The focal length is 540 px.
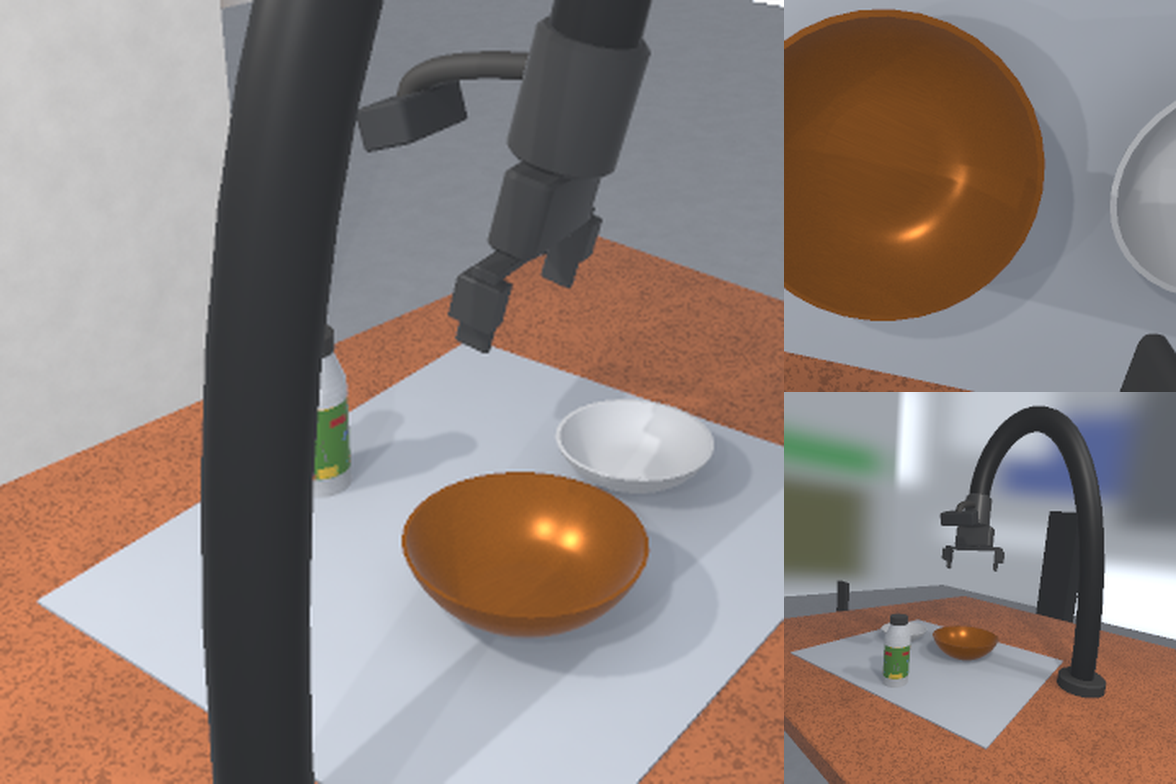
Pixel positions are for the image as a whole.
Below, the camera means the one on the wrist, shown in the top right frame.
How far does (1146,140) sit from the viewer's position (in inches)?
11.50

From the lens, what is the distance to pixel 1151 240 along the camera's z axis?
312 millimetres

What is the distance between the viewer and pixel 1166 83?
11.73 inches

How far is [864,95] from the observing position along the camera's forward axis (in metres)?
0.27

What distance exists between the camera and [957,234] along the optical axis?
0.947ft

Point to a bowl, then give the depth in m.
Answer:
[882,164], 0.284 m

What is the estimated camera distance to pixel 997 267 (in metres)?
0.27
